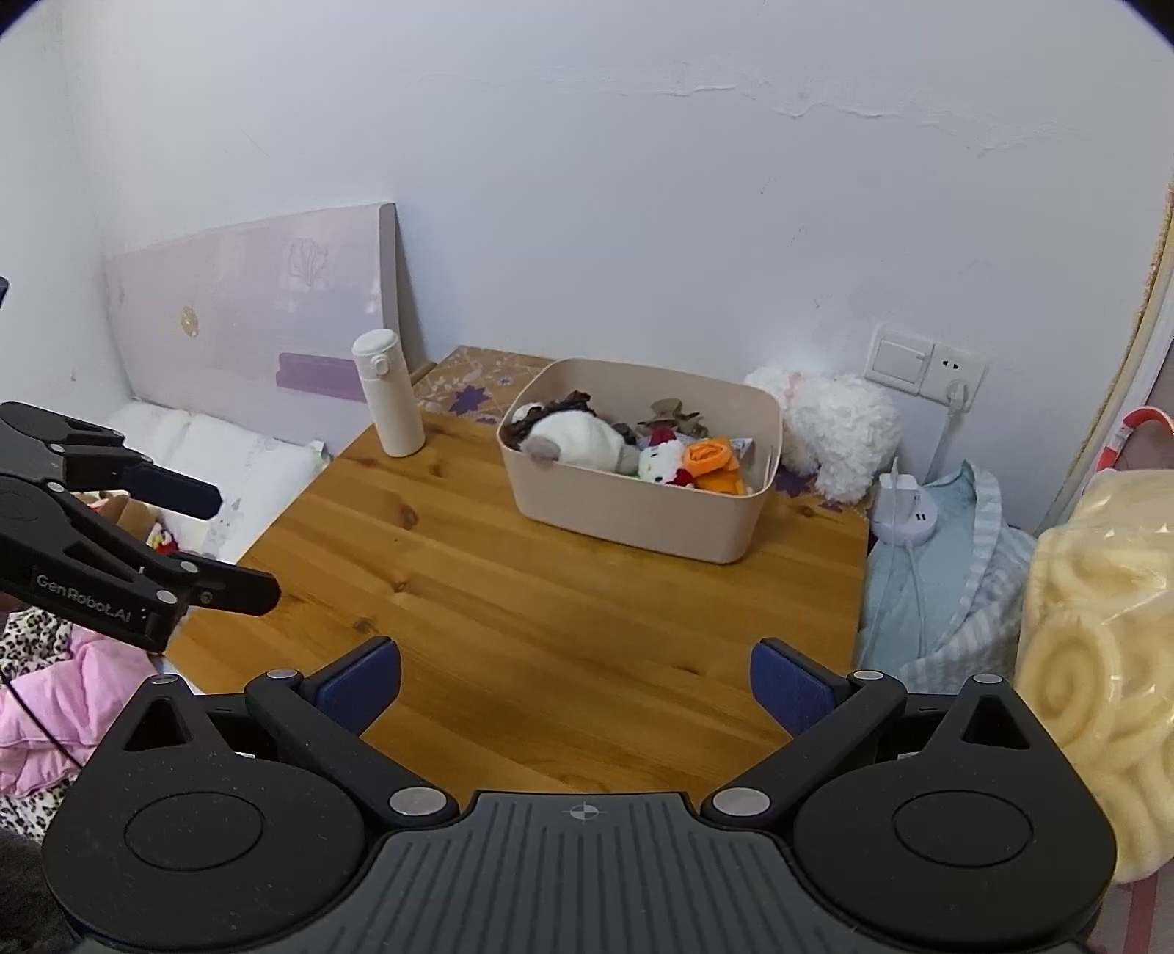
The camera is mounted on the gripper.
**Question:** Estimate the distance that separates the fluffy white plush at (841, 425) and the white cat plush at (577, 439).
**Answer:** About 12.6 in.

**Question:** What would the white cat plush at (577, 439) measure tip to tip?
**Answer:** About 4.5 in.

